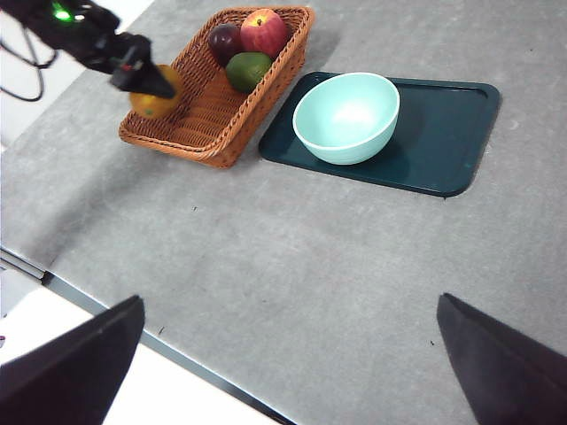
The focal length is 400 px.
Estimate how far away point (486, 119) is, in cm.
44.6
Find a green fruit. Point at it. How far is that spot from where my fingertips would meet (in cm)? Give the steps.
Where the fingertips would meet: at (293, 307), depth: about 12.3 cm
Green fruit: at (247, 68), depth: about 55.5 cm
Ahead = object depth - fingertip depth = 55.5 - 12.3 = 43.2 cm
Right of the fingertips: about -6.0 cm
Down from the fingertips: about -22.8 cm
Distance = sqrt(ahead^2 + right^2 + down^2) = sqrt(43.2^2 + (-6.0)^2 + (-22.8)^2) = 49.2 cm
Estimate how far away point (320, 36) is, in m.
0.642
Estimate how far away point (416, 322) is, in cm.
35.4
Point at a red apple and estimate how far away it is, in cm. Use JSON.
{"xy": [264, 32], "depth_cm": 56.2}
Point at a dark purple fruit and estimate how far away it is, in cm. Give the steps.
Pixel: (225, 39)
Opposite edges: (212, 51), (240, 37)
Size in pixels = sqrt((240 - 212)^2 + (51 - 37)^2) = 31 px
Real size: about 4.9 cm
Distance = focal length * real size / size in pixels = 400 * 4.9 / 31 = 63.2 cm
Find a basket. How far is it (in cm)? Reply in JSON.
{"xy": [213, 114], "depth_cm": 60.2}
